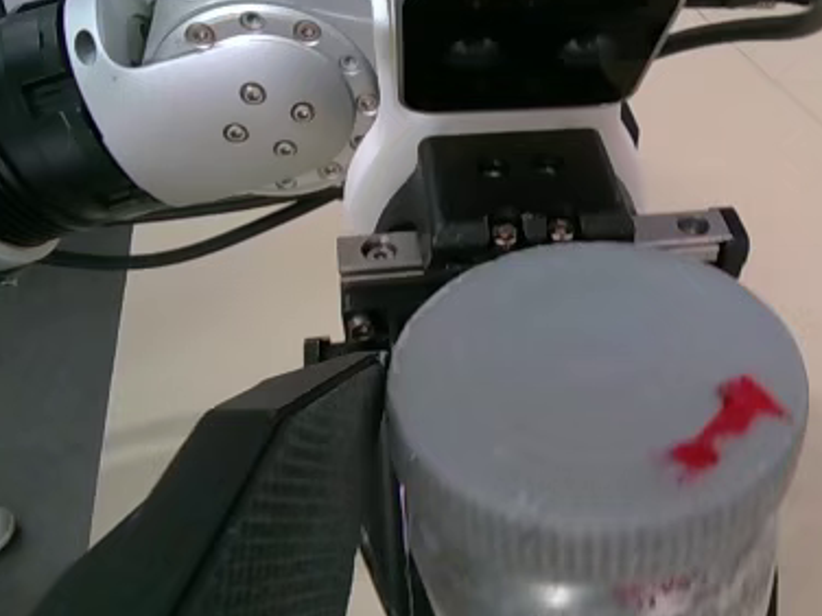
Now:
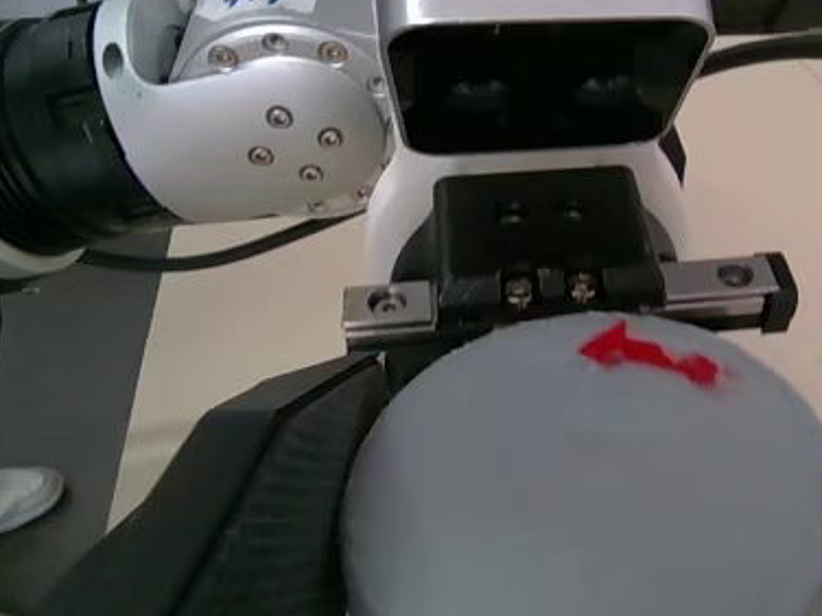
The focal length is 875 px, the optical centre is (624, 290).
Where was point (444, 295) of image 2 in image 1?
[438, 238]
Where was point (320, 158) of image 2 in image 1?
[293, 133]
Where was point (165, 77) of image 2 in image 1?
[136, 61]
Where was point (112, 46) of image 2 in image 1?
[84, 33]
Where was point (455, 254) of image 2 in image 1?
[445, 202]
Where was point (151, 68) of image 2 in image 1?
[122, 54]
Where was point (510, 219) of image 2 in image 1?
[491, 174]
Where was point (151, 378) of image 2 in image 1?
[123, 381]
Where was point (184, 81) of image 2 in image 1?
[158, 63]
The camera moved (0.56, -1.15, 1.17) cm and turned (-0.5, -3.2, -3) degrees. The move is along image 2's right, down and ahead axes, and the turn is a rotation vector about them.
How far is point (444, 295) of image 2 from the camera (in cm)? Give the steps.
Same point in image 1: (438, 238)
Lens distortion: small
Without the rotation = (438, 238) rotated by (0.5, 3.2, 3) degrees = (492, 223)
Parallax in y = 223 - 295 = -72 px
Pixels from centre = 223 - 290 = -67 px
Depth = (focal length × move down - pixels from centre × move ahead) / parallax = (875 × (-1.15) - (-67) × 1.17) / (-72) = (-1006.25 - (-78.39)) / (-72) = -927.86 / (-72) = 12.9 cm
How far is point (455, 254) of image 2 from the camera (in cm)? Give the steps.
Same point in image 1: (445, 202)
Lens distortion: small
Without the rotation = (445, 202) rotated by (0.5, 3.2, 3) degrees = (500, 187)
Parallax in y = 187 - 254 = -67 px
Pixels from centre = 187 - 290 = -103 px
Depth = (focal length × move down - pixels from centre × move ahead) / parallax = (875 × (-1.15) - (-103) × 1.17) / (-67) = (-1006.25 - (-120.51)) / (-67) = -885.74 / (-67) = 13.2 cm
